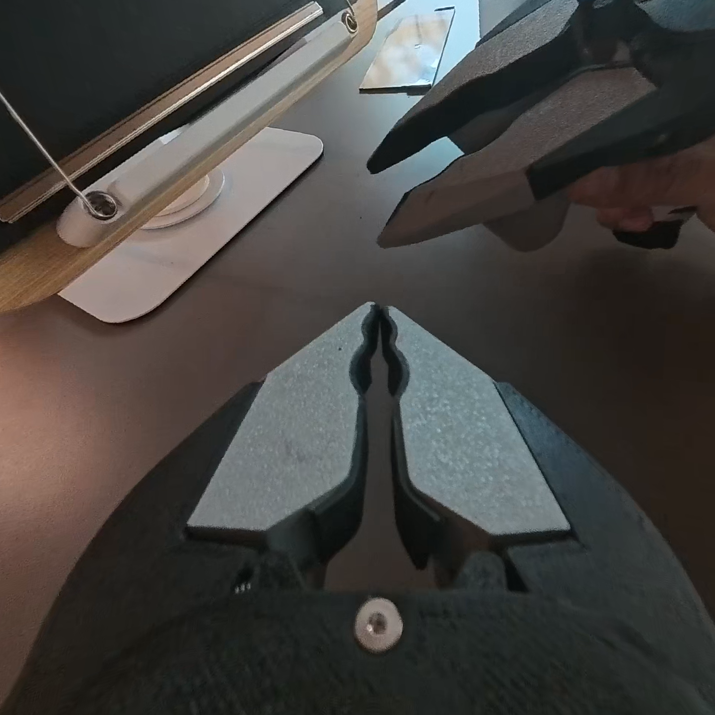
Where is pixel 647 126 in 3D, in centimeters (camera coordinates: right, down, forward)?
(8.2, -6.6, 10.7)

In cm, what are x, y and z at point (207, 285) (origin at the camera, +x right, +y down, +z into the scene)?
(-9.9, -4.9, 27.2)

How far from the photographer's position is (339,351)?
0.107 m

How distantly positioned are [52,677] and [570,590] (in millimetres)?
67

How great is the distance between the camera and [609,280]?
0.682ft

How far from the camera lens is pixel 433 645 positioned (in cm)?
4.9

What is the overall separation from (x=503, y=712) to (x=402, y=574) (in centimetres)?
12.0

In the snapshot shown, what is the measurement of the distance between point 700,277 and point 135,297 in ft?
1.096

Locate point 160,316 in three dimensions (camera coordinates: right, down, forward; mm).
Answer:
(-126, -27, 265)

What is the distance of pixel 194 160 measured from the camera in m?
0.191

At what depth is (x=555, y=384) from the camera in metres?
0.183

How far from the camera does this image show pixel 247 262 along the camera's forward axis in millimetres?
277

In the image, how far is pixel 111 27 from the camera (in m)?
0.183

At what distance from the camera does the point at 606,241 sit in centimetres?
22.3

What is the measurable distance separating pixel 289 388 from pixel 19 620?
0.179 m

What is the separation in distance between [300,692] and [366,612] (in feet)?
0.036

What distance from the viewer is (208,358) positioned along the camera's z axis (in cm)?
23.6
